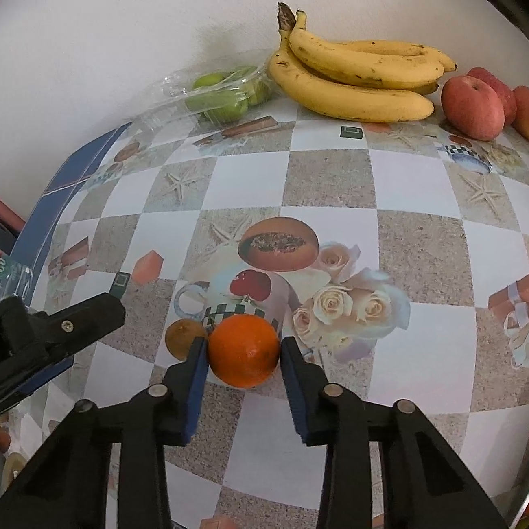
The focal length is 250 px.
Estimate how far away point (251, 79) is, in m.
0.190
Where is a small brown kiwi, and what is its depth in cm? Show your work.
Position in the image: (180, 333)
Edge pixels: (169, 351), (198, 321)
Span in pixels = sqrt((198 - 169)^2 + (351 - 321)^2) = 42 px
True span: about 2.4 cm
Depth = focal length * true span / span in pixels = 250 * 2.4 / 42 = 14.3 cm
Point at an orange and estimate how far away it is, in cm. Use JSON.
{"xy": [243, 344], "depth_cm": 10.9}
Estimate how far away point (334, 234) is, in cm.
14.9
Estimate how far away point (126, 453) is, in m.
0.048
